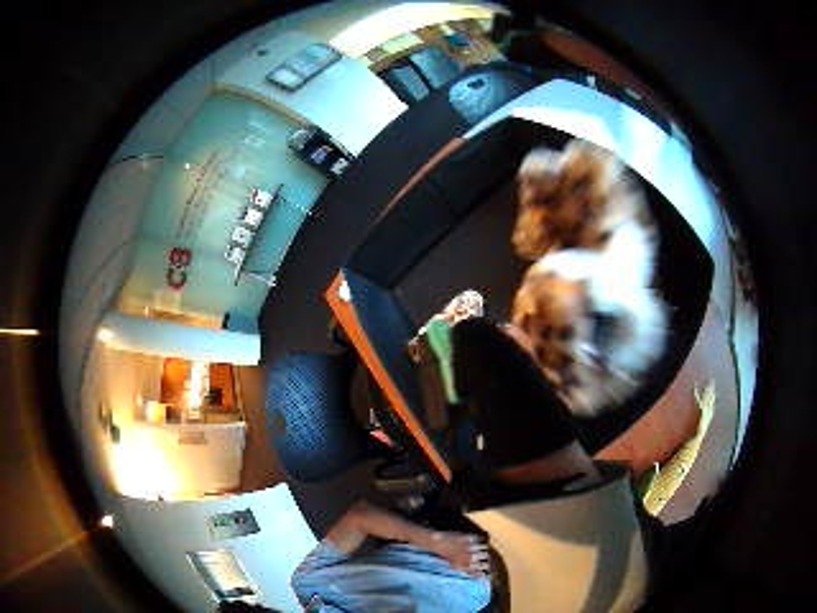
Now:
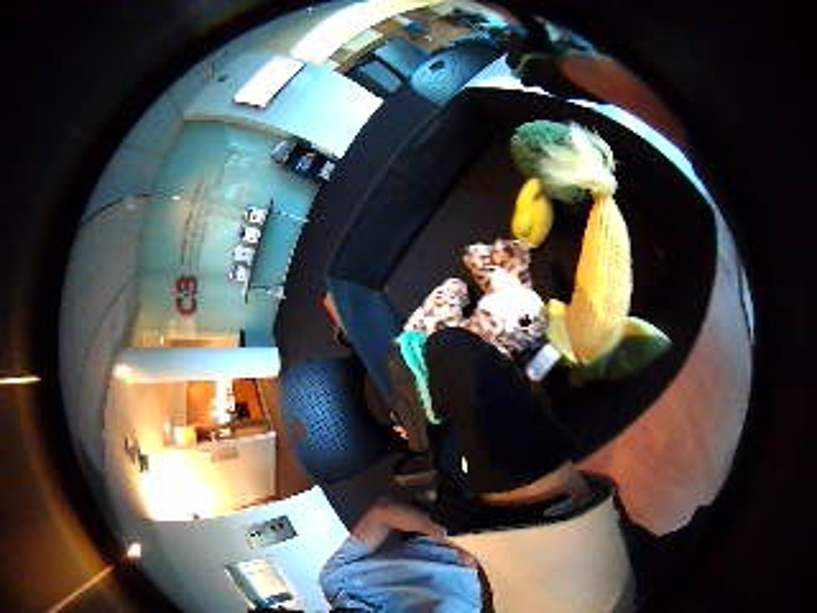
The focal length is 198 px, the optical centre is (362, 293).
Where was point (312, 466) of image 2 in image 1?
[289, 461]
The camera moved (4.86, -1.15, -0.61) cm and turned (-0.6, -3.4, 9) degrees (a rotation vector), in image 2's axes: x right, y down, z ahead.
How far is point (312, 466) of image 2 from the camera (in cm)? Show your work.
Same point in image 1: (289, 461)
Lens distortion: too large to triangulate
Estimated depth ~ 53.3 cm
